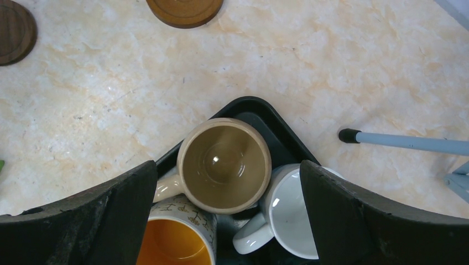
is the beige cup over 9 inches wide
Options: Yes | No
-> No
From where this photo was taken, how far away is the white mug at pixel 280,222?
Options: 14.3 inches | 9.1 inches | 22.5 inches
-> 9.1 inches
